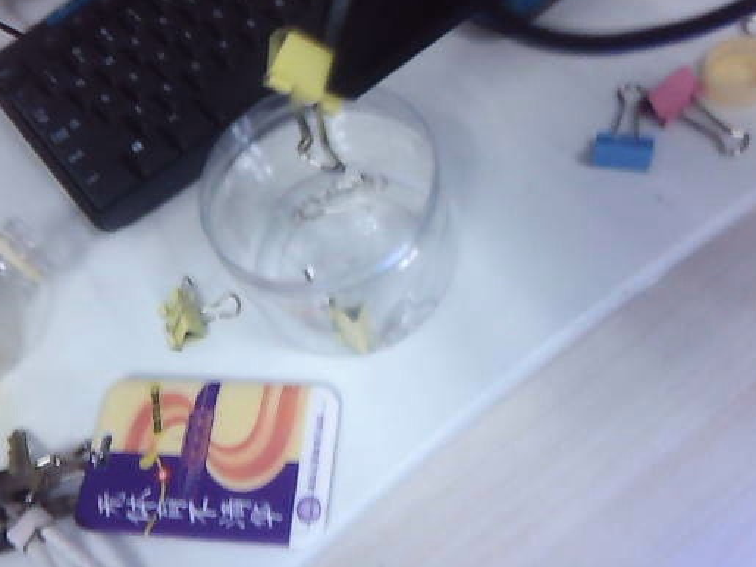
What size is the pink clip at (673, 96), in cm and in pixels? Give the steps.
True span ≈ 2.6 cm
Endpoints: (654, 111), (697, 78)
Apparent span = sqrt((697 - 654)^2 + (111 - 78)^2) = 54 px
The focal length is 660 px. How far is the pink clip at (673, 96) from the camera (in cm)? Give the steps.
Depth = focal length * true span / apparent span = 660 * 2.6 / 54 = 31.8 cm
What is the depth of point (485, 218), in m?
0.314
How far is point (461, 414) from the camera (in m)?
0.281
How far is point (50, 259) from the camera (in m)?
0.358
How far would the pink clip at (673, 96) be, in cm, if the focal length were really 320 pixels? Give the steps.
Depth = focal length * true span / apparent span = 320 * 2.6 / 54 = 15.4 cm
